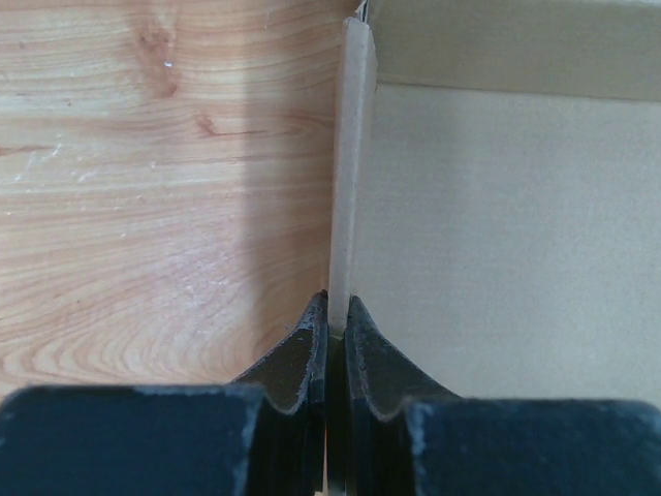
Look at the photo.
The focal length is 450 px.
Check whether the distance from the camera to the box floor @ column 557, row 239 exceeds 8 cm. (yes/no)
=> Yes
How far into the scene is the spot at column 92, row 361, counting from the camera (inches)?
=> Close to 7.0 in.
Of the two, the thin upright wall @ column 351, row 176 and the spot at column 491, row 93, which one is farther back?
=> My answer is the spot at column 491, row 93.
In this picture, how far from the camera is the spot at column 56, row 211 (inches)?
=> It's roughly 6.8 in from the lens.
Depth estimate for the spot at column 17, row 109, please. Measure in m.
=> About 0.166 m from the camera.
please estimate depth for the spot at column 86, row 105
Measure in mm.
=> Estimated at 169 mm.
